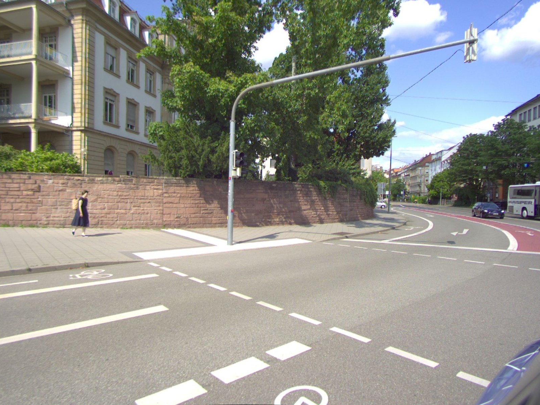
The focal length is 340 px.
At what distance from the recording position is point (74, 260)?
7614 mm

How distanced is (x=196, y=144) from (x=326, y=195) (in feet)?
31.7

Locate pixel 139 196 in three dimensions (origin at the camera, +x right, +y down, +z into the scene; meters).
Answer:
(-5.85, -0.25, 14.64)

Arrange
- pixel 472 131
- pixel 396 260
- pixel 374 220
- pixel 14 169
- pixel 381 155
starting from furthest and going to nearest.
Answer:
pixel 472 131 > pixel 381 155 > pixel 374 220 > pixel 14 169 > pixel 396 260

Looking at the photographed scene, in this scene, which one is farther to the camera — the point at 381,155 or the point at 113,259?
the point at 381,155

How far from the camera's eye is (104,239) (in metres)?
11.2

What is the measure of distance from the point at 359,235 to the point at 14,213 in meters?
15.1

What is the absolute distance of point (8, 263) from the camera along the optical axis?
7.06 m

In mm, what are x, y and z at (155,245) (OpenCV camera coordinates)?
(-3742, 1340, 10692)

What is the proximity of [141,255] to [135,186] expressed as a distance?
649 cm

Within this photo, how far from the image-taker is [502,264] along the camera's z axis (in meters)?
8.93

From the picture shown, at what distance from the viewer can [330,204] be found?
21384mm

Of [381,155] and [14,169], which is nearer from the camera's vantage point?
[14,169]

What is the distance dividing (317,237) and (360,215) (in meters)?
12.0

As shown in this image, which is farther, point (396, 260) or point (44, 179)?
point (44, 179)

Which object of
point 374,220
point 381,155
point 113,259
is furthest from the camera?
point 381,155

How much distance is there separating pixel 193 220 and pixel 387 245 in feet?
28.0

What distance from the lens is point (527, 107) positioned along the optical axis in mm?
67976

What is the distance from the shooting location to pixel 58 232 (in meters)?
12.3

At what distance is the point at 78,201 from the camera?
11322 millimetres

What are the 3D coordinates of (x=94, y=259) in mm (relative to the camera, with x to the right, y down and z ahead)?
(-4270, 1339, 7888)

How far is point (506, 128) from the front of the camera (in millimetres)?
59034

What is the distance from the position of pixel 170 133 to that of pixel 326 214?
1073 cm
